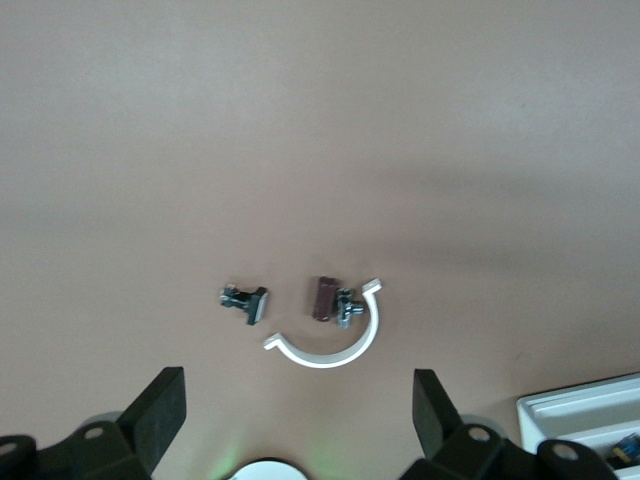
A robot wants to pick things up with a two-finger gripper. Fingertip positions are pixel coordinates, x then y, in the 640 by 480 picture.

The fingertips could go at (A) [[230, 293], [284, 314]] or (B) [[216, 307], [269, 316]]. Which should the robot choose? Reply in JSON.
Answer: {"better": "B", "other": "finger_hits_object"}

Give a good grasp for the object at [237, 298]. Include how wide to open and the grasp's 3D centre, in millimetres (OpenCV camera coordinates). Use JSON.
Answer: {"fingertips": [[244, 286], [244, 323]], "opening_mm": 61, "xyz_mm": [-117, 92, 580]}

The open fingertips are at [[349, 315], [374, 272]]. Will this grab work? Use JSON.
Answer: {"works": false, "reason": "finger_hits_object"}

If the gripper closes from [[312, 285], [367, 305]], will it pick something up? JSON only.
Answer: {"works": false, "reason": "blocked"}

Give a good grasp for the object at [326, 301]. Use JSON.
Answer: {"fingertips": [[308, 310], [357, 294]]}

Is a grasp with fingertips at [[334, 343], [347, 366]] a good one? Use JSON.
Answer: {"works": true}

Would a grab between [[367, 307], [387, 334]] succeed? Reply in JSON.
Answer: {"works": false, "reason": "finger_hits_object"}

